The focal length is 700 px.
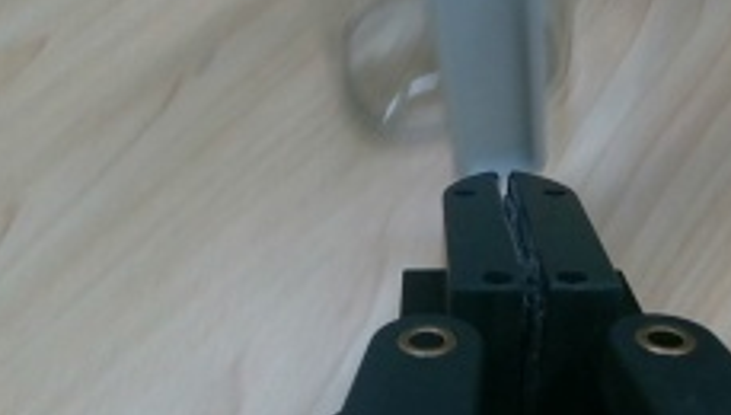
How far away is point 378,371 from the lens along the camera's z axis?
0.234ft

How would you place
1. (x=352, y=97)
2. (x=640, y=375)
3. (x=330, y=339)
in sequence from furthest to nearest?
(x=352, y=97) > (x=330, y=339) > (x=640, y=375)

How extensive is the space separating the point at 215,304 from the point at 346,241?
3.9 cm

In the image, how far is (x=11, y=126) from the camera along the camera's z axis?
25.1 cm

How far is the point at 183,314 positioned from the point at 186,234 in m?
0.026

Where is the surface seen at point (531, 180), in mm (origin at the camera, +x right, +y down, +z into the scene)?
(29, -5, 117)

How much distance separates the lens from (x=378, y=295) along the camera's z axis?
7.17 inches

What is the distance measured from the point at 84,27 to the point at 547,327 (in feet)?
0.803

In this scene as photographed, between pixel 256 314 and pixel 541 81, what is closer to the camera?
pixel 541 81

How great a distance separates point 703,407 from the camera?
61 mm

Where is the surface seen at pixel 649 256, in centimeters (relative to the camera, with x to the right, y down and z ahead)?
(7.3, 1.3, 17.1)

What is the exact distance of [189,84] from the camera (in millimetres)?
245

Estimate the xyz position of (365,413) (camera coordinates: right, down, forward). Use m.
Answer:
(0.000, 0.019, 0.065)

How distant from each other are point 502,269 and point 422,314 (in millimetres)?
12

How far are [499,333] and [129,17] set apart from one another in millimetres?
233

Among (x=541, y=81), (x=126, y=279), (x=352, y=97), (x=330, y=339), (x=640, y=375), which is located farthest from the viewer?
(x=352, y=97)

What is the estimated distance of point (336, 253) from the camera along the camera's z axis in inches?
7.57

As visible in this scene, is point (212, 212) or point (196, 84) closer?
point (212, 212)

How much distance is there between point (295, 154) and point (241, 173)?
0.017 meters

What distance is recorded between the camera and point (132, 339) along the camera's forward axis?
191 millimetres

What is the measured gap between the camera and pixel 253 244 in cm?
20.0

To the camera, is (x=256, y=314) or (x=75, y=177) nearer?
(x=256, y=314)

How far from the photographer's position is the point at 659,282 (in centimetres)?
16.6
